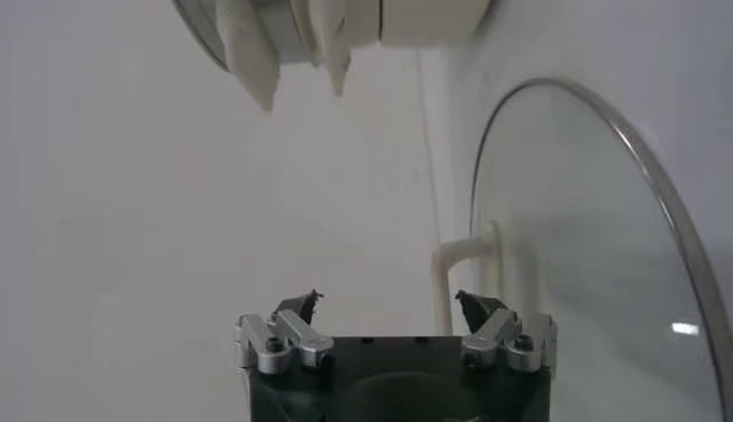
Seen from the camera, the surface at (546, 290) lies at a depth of 24.5 centimetres.
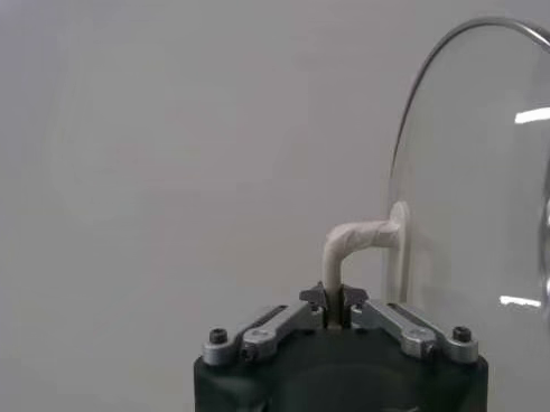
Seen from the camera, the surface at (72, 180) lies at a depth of 72.9 centimetres.
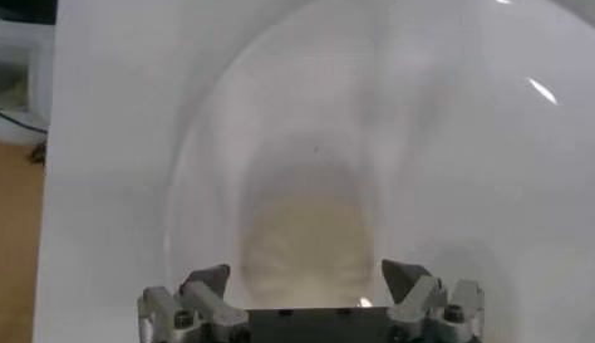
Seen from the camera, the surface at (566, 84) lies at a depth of 26.0 centimetres.
